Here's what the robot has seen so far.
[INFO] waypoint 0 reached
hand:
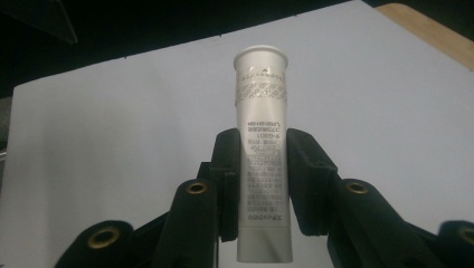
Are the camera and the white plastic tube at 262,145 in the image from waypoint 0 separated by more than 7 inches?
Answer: No.
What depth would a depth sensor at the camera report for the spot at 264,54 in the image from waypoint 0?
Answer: 3.7 inches.
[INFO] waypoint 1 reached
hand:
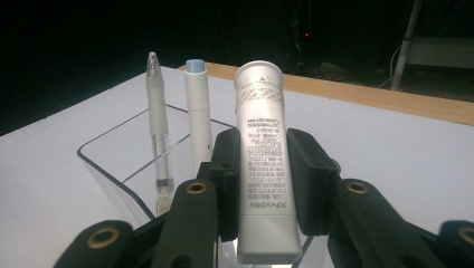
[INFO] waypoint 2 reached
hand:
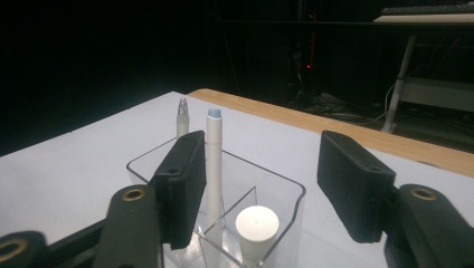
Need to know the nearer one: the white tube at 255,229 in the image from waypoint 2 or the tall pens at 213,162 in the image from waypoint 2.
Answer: The white tube.
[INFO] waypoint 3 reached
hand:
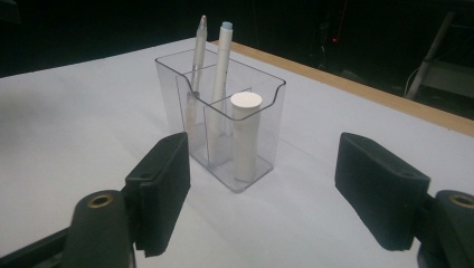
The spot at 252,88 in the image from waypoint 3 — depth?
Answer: 9.6 inches.
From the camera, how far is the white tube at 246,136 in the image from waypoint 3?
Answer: 8.0 inches.
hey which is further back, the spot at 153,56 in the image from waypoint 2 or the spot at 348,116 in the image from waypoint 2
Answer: The spot at 348,116 in the image from waypoint 2.
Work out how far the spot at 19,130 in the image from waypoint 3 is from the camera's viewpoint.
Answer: 12.4 inches.
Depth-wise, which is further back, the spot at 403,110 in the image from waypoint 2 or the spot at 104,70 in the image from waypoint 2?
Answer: The spot at 403,110 in the image from waypoint 2.
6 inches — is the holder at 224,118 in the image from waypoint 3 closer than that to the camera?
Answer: No.
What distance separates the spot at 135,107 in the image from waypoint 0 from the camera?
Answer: 10.1 inches.
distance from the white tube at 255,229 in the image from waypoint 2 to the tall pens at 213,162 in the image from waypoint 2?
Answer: 2.9 inches.
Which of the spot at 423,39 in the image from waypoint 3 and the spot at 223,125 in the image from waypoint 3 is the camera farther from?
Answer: The spot at 423,39 in the image from waypoint 3.
